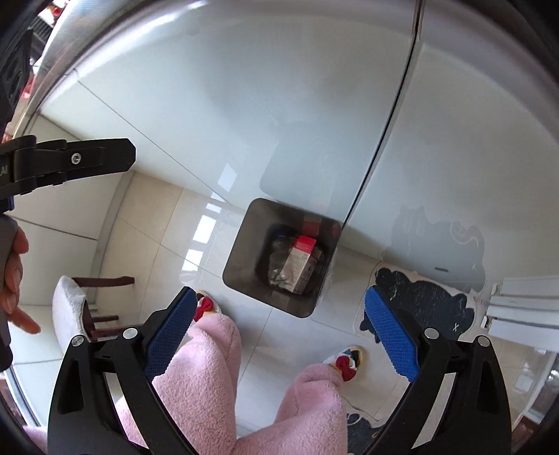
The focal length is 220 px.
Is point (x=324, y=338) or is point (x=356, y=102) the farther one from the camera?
point (x=324, y=338)
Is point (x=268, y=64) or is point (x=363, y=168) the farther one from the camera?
point (x=363, y=168)
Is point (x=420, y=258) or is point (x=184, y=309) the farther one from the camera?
point (x=420, y=258)
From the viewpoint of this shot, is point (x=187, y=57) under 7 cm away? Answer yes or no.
no
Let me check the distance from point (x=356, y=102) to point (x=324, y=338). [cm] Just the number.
76.1
